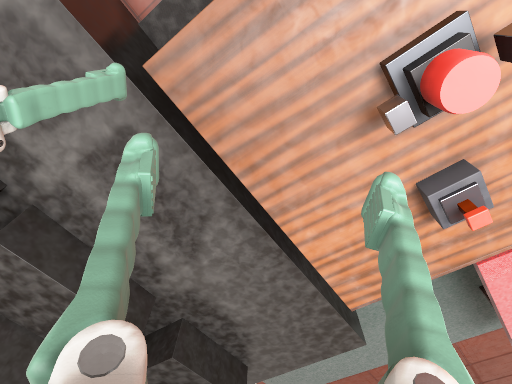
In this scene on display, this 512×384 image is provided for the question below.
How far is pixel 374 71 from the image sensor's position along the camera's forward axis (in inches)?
19.89

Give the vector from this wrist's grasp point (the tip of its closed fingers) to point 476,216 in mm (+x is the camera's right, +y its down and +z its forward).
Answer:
(388, 53, 343)

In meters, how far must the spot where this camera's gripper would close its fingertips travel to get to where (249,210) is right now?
0.953

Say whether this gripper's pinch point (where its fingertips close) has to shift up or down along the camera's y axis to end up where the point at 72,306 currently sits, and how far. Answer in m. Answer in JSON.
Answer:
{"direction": "down", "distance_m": 0.039}

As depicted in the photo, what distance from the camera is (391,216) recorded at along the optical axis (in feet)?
0.460

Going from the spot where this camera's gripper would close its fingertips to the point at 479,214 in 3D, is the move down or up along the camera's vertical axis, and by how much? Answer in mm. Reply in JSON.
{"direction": "down", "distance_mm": 49}

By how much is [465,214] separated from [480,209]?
0.024m

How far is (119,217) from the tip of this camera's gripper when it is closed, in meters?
0.091

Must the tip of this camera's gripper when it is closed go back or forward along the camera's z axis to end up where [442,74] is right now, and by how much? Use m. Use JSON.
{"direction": "forward", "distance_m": 0.228}

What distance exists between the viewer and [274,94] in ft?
1.736

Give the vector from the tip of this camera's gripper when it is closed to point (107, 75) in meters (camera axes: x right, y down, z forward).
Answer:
(-0.140, -0.096, 0.087)

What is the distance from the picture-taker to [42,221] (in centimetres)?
110.7

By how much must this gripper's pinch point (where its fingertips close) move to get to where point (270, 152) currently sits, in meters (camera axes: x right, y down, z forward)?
(0.024, -0.070, 0.412)

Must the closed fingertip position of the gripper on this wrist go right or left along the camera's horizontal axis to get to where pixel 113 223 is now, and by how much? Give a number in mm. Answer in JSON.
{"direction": "left", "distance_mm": 56}

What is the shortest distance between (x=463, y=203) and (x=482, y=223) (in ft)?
0.157

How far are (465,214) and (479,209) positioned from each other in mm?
23

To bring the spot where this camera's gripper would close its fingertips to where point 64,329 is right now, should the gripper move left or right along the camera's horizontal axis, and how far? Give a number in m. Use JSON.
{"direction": "left", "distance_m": 0.051}

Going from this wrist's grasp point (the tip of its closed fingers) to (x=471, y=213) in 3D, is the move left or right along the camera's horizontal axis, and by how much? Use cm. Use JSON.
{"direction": "right", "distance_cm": 38.3}

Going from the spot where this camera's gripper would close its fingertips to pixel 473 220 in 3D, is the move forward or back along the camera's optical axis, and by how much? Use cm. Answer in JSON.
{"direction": "forward", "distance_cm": 34.8}

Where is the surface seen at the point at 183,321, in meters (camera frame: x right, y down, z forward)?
(-0.358, 0.640, 1.440)
